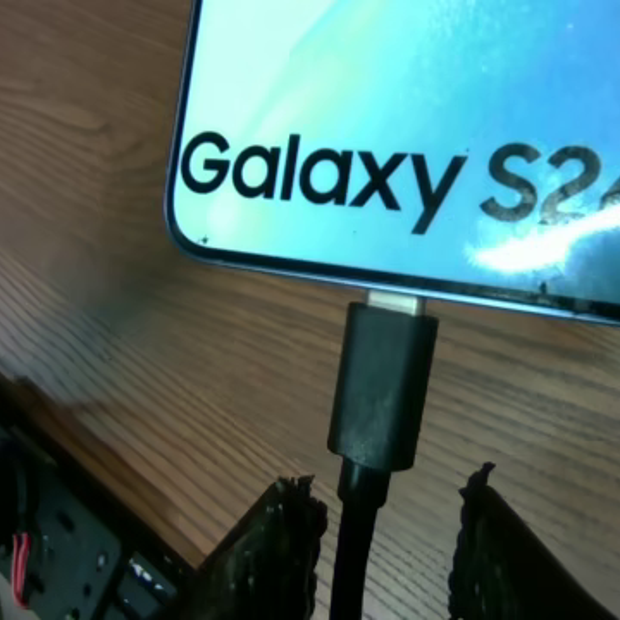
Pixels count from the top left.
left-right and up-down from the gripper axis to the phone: 1.2 centimeters to the right, then 6.0 centimeters up.
